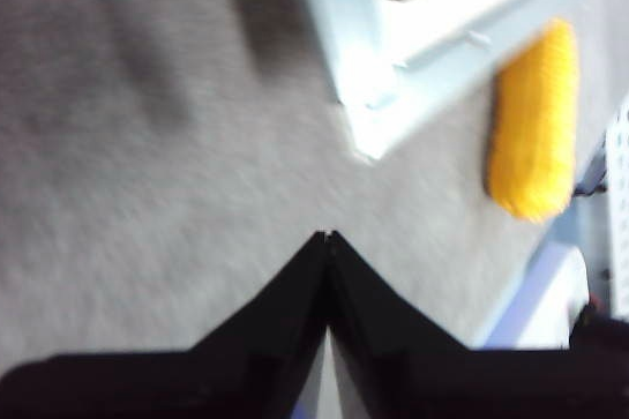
what is distance of the bumpy yellow fruit at (531, 152) to the camera
Use centimeters.

31.1

The bumpy yellow fruit at (531, 152) - right of the hand or not?

Yes

